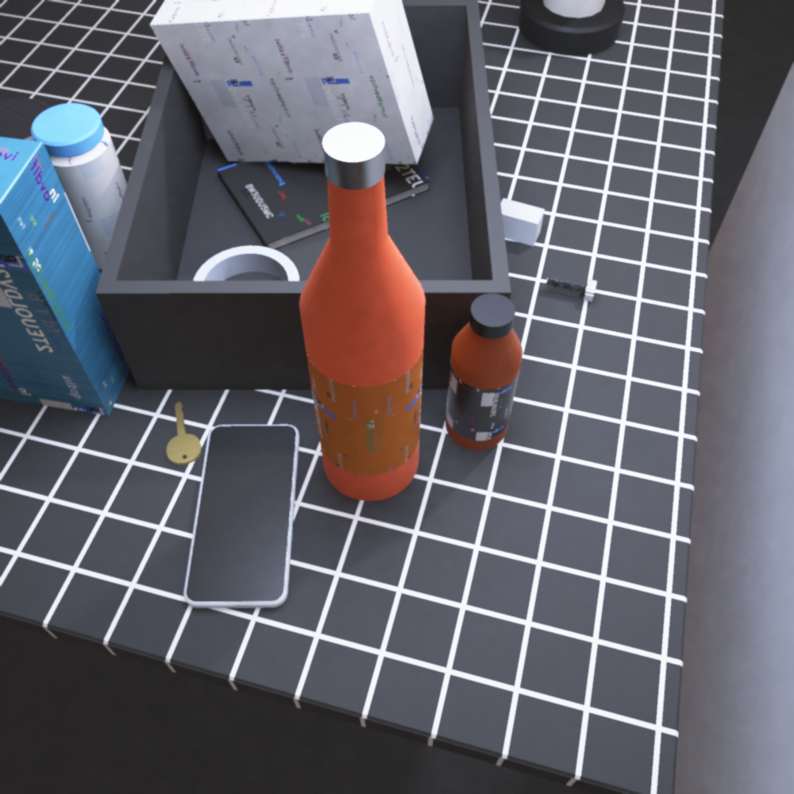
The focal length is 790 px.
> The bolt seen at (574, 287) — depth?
28.4 in
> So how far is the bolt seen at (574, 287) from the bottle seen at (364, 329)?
13.0 in
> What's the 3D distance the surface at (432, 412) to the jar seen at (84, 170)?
13.7 in
